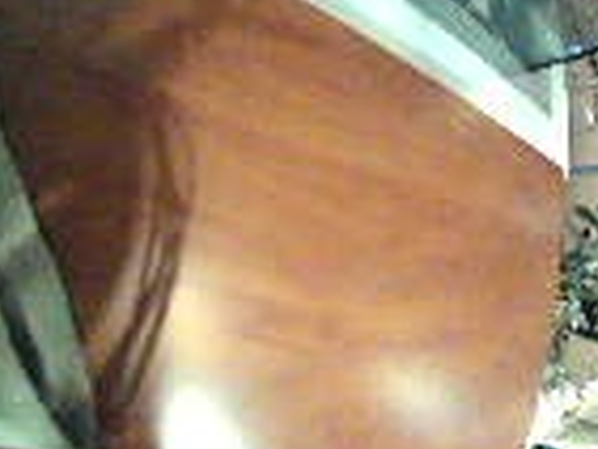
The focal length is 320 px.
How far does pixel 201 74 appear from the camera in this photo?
219 millimetres

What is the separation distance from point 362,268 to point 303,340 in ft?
0.26

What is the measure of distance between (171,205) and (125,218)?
0.03 meters

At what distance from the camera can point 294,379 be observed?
26.8 centimetres

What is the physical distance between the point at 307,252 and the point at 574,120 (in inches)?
119.71

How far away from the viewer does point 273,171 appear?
249 millimetres

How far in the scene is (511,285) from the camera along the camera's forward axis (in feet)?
1.28

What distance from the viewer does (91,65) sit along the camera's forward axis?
0.618 feet

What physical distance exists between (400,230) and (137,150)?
235mm

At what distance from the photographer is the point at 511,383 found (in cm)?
41.0

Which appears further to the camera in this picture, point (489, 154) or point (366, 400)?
point (489, 154)

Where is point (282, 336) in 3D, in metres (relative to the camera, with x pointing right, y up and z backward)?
(-0.016, -0.090, -0.261)

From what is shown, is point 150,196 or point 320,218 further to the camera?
point 320,218

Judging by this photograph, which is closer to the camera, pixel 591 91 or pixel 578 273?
pixel 578 273

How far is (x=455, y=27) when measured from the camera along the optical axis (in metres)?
0.66

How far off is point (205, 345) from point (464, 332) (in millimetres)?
288

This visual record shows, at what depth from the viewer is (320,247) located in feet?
0.89

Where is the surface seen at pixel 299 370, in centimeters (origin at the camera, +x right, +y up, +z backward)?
(-0.4, -12.3, -26.9)

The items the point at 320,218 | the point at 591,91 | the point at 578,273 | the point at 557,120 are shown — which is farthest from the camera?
the point at 591,91

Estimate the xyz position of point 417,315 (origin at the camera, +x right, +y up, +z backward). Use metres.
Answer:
(0.117, -0.099, -0.319)

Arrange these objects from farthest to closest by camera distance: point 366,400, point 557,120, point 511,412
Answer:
point 557,120 > point 511,412 > point 366,400

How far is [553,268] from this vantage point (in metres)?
0.45

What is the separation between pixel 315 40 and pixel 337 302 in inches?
9.14
